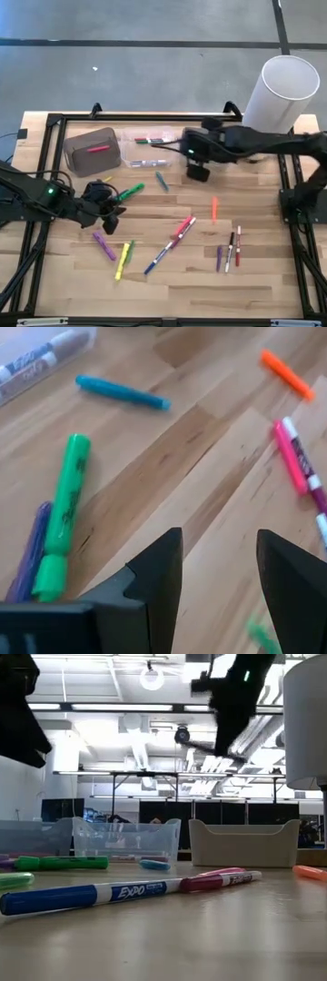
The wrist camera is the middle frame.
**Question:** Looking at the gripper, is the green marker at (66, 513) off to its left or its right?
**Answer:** left

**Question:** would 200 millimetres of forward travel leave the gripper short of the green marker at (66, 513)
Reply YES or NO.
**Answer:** NO

